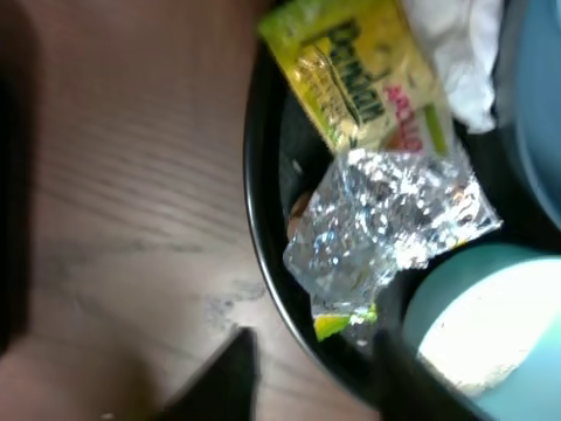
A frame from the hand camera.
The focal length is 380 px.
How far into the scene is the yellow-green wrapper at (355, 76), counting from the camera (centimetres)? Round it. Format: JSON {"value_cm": 15}
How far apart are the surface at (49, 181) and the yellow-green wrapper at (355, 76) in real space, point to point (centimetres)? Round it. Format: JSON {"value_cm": 15}
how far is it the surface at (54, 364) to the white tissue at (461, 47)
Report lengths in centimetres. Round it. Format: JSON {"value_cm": 26}
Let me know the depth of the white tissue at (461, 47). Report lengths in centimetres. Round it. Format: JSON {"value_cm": 15}
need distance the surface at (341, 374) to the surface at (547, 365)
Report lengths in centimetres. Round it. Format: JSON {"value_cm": 13}
